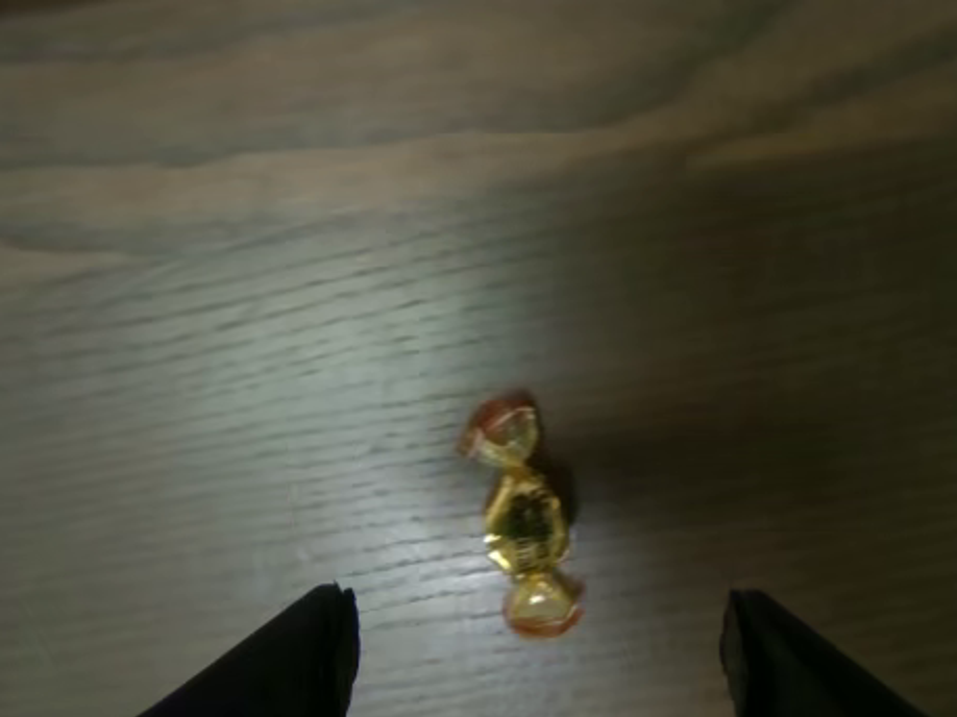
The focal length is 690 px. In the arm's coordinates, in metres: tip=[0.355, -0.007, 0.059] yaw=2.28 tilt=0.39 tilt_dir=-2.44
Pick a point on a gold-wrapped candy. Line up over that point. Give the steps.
Gold-wrapped candy: pixel (526, 530)
Where the gripper would land: (551, 481)
Offset right in the image ≈ -0.006 m
Offset up in the image ≈ -0.011 m
Image right, in the arm's axes = (cos(yaw), sin(yaw)) = (cos(2.28), sin(2.28)) = (-0.651, 0.759)
Image up, in the arm's axes = (-sin(yaw), cos(yaw)) = (-0.759, -0.651)
Move = offset right * image right + offset up * image up = -0.006 * (-0.651, 0.759) + (-0.011) * (-0.759, -0.651) = (0.012, 0.003) m
Goal = tip + move = (0.355, -0.007) + (0.012, 0.003) = (0.367, -0.004) m
Length of the move = sqrt(0.012^2 + 0.003^2) = 0.012 m
Lined up to begin with (within 0.02 m)? 0.012 < 0.02, so yes
